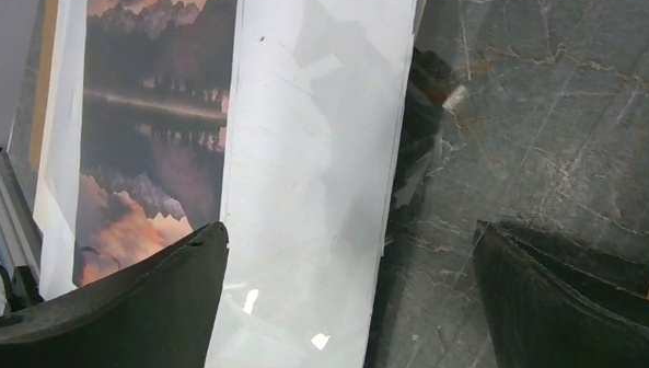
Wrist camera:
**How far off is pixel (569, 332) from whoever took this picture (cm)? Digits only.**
8.1

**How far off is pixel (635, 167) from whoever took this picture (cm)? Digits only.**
12.2

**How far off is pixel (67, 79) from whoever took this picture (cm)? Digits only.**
39.8

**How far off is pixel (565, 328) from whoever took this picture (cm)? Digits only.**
8.3

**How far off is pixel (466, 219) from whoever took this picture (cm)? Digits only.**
15.5

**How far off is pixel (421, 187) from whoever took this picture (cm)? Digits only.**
16.8

